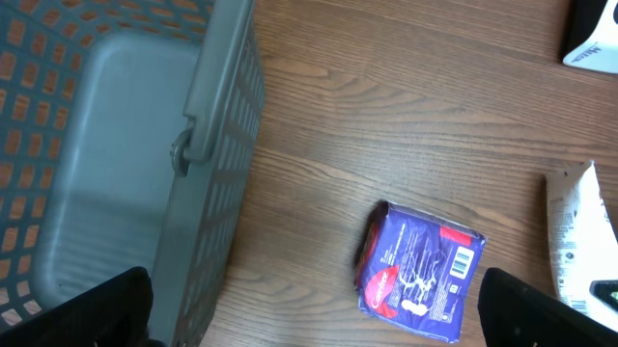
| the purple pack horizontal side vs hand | right |
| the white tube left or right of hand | right |
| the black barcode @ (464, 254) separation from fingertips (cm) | 31.3 |
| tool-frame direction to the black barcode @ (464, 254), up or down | down |
